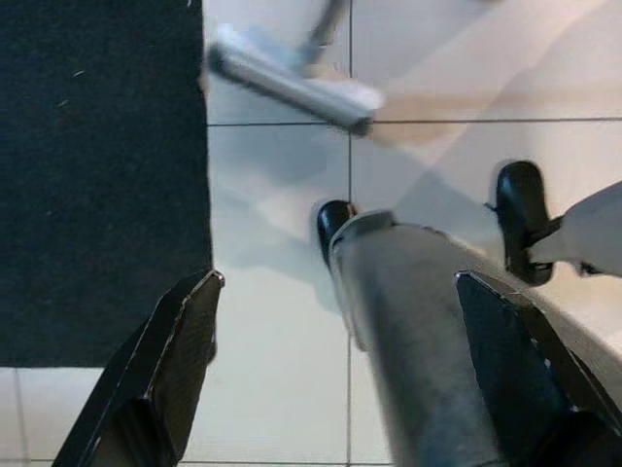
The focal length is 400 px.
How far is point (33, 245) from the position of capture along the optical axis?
2.108ft

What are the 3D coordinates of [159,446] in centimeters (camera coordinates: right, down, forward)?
(-2.9, 4.1, 7.3)

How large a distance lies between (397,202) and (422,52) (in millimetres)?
234

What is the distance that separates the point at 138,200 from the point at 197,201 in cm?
9.6

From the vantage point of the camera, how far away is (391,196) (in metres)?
0.618

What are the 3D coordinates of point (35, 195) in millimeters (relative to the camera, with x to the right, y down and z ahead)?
(-450, -55, 634)

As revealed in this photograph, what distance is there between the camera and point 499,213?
61.4cm

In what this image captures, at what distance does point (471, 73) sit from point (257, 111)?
1.106ft

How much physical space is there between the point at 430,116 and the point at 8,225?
0.705 meters

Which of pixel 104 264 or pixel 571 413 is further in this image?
pixel 104 264

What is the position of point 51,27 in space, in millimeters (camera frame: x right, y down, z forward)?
(-405, -313, 608)

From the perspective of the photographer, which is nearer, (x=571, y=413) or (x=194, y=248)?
(x=571, y=413)

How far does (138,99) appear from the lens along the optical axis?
611mm

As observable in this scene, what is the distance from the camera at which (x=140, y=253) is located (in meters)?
0.635

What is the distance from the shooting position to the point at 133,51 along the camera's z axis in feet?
1.984

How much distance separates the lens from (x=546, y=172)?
0.613 m

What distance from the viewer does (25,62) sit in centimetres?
61.4

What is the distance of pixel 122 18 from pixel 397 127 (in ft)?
1.493

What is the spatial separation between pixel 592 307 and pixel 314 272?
456 millimetres

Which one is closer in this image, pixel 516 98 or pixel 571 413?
pixel 571 413

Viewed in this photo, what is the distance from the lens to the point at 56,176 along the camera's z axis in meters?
0.629
